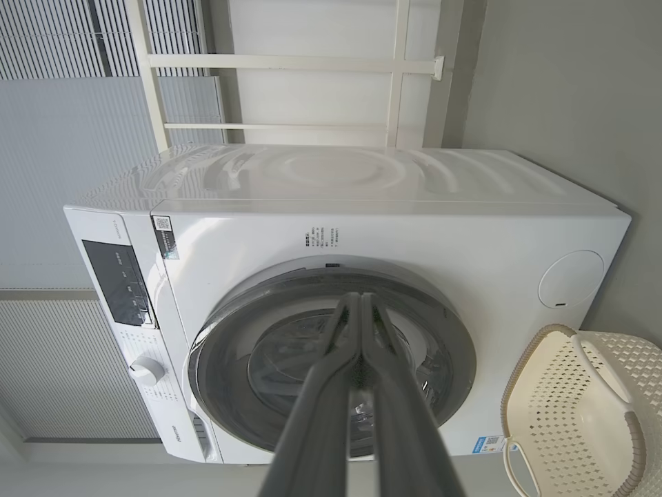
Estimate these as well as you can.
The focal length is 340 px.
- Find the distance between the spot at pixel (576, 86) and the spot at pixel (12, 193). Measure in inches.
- I get 71.1 inches.
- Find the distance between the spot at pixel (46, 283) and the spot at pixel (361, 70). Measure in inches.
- I get 62.0 inches.
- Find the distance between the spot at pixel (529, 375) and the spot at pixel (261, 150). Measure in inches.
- I get 26.0 inches.
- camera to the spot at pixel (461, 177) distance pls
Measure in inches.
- Maybe 22.6 inches.
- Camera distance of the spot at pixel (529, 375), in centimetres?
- Looks like 54.9 centimetres.
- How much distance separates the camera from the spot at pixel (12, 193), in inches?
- 50.9 inches.
